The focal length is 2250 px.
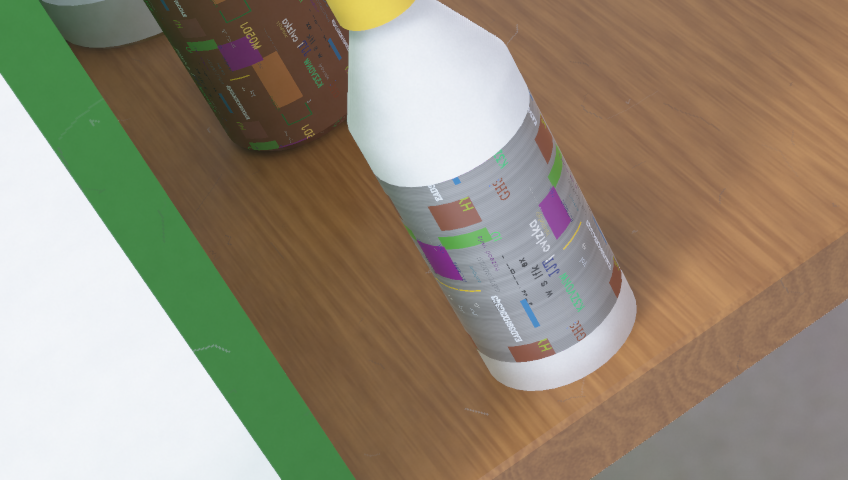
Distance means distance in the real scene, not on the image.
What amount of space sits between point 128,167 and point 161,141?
37.7 centimetres

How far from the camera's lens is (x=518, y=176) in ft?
2.425

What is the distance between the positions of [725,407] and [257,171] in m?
0.728

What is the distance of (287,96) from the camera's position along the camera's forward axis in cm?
95.1

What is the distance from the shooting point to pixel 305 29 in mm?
941

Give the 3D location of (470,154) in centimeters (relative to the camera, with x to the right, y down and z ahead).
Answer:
(1.5, -2.8, 72.7)

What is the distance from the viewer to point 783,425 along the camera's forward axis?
1587 mm

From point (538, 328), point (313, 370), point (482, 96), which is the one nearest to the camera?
point (482, 96)

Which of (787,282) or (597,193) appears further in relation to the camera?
(597,193)

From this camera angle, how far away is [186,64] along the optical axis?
3.144 feet

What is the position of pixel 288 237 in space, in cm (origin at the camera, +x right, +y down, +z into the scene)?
(-5.6, -0.1, 92.7)

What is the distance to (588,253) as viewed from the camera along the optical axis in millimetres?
771

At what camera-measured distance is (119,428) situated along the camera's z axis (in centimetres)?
191.3

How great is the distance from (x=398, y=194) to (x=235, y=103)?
22.7 cm

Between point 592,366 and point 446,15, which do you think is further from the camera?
point 592,366

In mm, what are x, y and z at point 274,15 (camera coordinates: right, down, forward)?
(-62, -93, 930)

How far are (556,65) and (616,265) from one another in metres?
0.165

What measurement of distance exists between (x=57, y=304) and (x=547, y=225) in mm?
1396

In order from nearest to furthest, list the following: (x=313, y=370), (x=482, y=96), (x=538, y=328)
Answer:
(x=482, y=96), (x=538, y=328), (x=313, y=370)

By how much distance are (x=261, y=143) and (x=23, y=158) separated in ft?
4.575

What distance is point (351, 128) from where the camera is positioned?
74.2 cm

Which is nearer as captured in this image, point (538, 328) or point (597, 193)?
point (538, 328)

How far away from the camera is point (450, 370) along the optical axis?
82.1 cm
